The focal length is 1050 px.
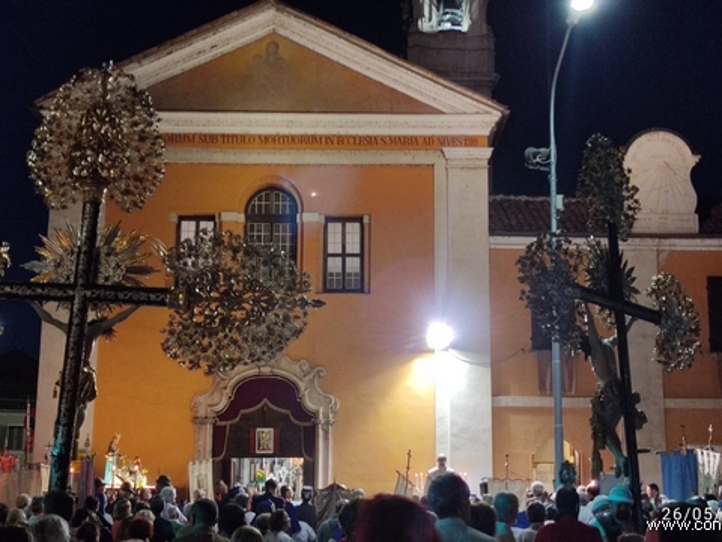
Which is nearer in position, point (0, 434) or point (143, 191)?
point (143, 191)

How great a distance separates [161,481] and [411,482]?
6.59 metres

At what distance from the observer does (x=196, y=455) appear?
21186mm

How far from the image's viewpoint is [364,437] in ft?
70.6

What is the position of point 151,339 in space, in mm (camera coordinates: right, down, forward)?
(-4324, 1410, 21601)

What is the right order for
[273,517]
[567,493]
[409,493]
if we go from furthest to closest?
1. [409,493]
2. [273,517]
3. [567,493]

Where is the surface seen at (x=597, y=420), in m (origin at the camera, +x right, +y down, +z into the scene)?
(2.78, 1.76, 12.26)

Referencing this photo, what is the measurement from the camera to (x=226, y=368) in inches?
320

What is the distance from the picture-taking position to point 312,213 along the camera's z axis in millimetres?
22150

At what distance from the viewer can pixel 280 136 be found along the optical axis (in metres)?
22.3

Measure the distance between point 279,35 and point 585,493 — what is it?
1306cm

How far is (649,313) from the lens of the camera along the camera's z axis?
34.5 feet

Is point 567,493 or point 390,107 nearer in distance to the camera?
point 567,493

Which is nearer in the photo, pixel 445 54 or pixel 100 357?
pixel 100 357

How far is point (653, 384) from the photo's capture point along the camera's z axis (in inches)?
932

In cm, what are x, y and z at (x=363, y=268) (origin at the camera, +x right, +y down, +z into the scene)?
(5, -5, 2216)

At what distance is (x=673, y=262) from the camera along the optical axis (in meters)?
24.3

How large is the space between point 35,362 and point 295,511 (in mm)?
39183

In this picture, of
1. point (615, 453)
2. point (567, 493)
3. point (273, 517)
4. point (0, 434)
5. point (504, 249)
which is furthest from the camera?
point (0, 434)

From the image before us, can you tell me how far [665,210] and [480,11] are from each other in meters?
7.60

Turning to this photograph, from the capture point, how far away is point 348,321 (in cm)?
2186

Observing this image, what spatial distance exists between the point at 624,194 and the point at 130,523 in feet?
22.1

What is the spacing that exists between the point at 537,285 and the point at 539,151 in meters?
9.03
